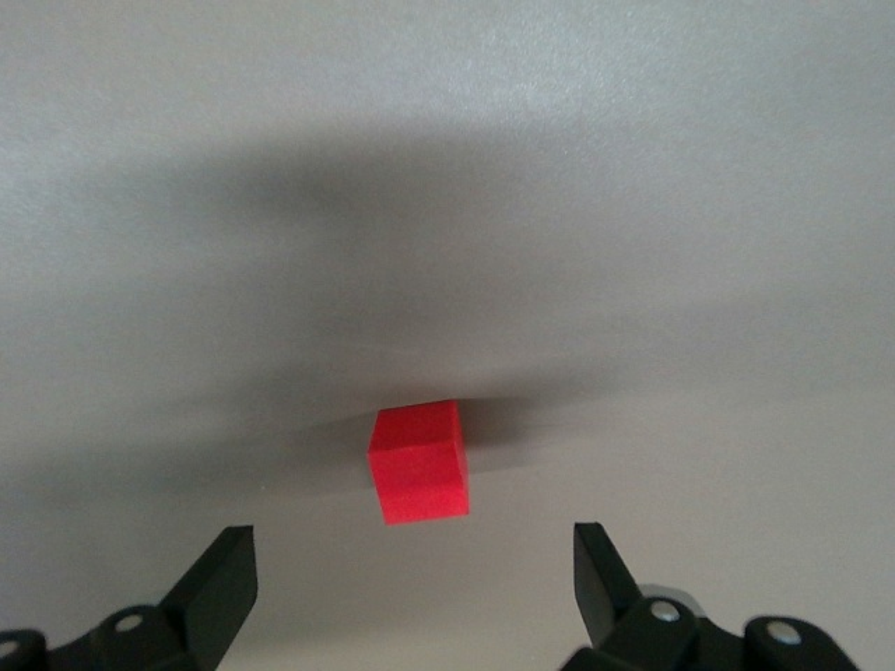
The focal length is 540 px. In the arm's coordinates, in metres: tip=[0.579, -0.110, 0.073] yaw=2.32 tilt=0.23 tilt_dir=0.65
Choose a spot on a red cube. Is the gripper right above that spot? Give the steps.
Red cube: pixel (420, 463)
Going straight down, the gripper lands at: (424, 448)
Offset right in the image ≈ -0.002 m
Offset up in the image ≈ -0.006 m
Image right, in the arm's axes = (cos(yaw), sin(yaw)) = (cos(2.32), sin(2.32)) = (-0.681, 0.732)
Image up, in the arm's axes = (-sin(yaw), cos(yaw)) = (-0.732, -0.681)
Move = offset right × image right + offset up × image up = -0.002 × (-0.681, 0.732) + (-0.006) × (-0.732, -0.681) = (0.006, 0.003) m
New position = tip + move = (0.579, -0.110) + (0.006, 0.003) = (0.585, -0.107) m
Length of the move = √(0.006² + 0.003²) = 0.007 m
Lined up (within 0.02 m)? 0.007 < 0.02, so yes
